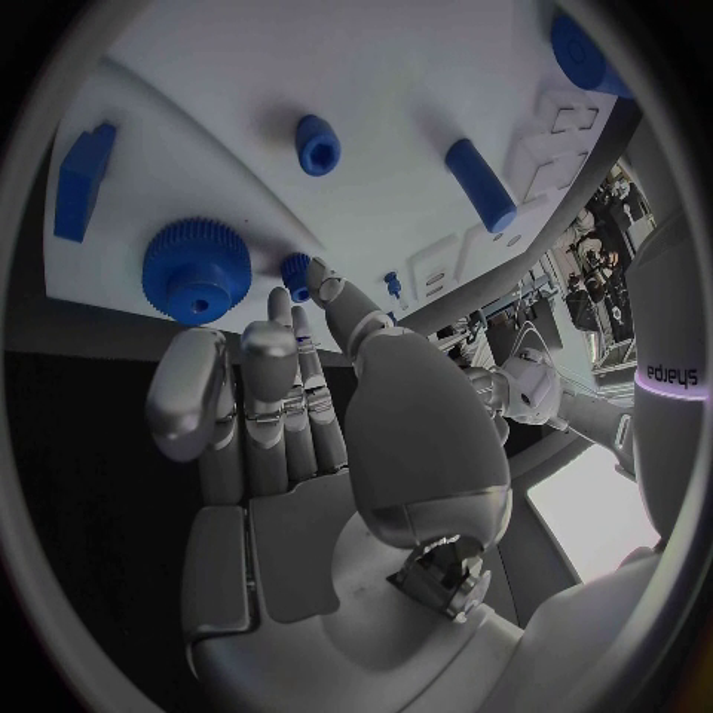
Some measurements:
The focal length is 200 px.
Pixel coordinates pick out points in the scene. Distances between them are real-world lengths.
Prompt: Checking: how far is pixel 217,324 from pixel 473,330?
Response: 162.8cm

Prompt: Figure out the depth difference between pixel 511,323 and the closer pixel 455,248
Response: 100.9cm

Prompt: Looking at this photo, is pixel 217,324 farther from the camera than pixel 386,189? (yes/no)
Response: yes

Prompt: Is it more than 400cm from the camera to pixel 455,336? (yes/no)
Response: no

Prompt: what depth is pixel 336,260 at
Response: 13.8cm

